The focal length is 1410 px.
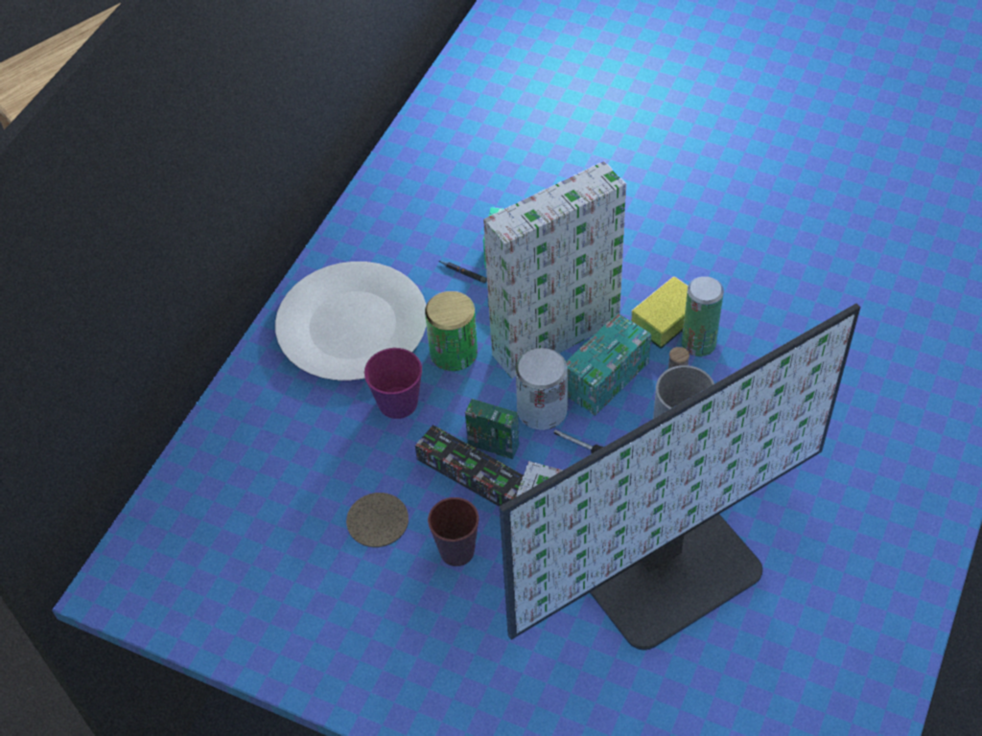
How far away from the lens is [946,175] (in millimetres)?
2358

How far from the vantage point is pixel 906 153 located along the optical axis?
2392 mm

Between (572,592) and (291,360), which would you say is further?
(291,360)

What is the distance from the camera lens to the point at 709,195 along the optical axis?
2.35m

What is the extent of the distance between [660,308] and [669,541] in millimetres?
439

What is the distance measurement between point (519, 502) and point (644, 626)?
0.42 metres

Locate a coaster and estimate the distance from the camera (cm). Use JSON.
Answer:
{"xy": [377, 519], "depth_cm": 199.5}

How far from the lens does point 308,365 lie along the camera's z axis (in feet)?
7.06

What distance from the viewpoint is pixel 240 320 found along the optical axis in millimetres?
2321

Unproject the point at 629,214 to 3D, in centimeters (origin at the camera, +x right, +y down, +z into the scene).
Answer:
(22.9, -25.5, 233.4)

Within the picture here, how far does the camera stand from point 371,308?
7.315ft

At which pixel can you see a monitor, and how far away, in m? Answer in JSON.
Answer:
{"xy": [672, 497], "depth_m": 1.768}

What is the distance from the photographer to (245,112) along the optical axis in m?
2.12

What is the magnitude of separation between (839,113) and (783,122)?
102 mm

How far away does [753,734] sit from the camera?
178.8cm

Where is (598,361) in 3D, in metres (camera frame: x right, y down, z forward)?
(0.158, -0.009, 2.062)

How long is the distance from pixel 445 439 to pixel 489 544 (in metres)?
0.17

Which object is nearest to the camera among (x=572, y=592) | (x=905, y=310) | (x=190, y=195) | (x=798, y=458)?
(x=572, y=592)

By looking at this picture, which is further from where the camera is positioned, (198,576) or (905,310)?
(905,310)
